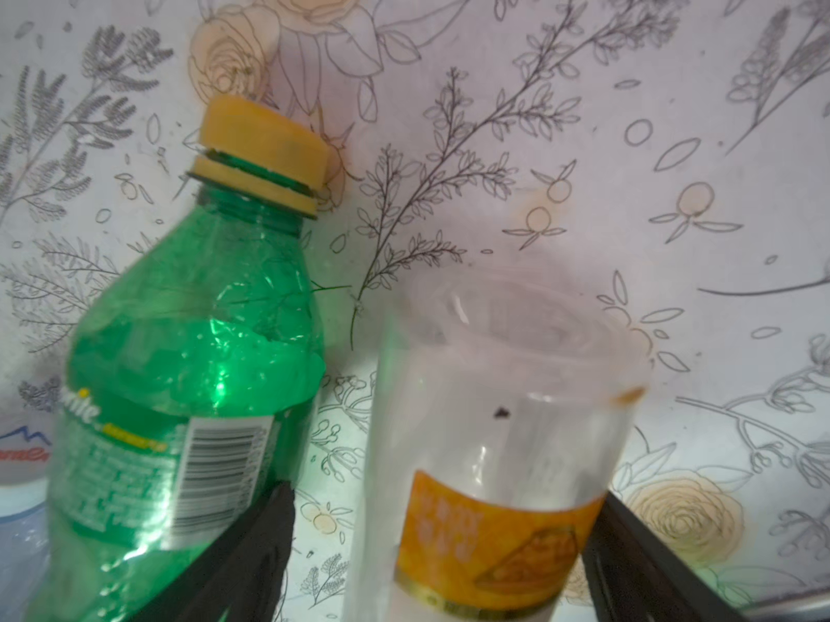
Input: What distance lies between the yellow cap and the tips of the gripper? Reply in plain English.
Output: It measures 104 millimeters.
